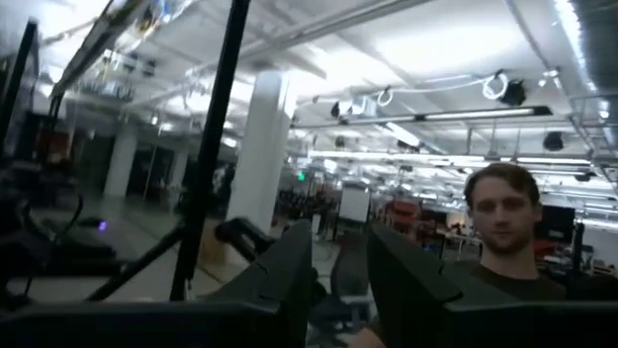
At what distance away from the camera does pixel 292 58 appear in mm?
4025

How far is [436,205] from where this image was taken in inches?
190.10

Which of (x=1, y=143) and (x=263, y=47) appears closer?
(x=1, y=143)

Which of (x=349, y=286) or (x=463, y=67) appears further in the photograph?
(x=463, y=67)

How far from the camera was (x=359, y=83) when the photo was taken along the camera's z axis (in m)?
4.321

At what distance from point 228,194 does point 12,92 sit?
3.631 m

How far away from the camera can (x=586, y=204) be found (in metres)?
4.638

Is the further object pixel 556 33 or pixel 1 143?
pixel 556 33

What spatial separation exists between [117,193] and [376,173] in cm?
379.2

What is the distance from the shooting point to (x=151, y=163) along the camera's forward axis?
465.2 cm

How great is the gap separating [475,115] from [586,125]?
3.787ft

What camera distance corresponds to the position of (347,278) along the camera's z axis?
2.600 m

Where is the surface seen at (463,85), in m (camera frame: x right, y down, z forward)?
(1.777, -1.016, 3.744)

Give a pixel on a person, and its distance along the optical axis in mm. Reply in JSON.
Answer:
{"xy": [505, 244], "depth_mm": 660}

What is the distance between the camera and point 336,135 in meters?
5.298

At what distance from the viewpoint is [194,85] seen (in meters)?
4.809

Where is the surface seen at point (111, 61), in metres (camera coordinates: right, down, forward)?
(-2.793, -1.597, 4.625)

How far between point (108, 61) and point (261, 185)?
9.336 feet
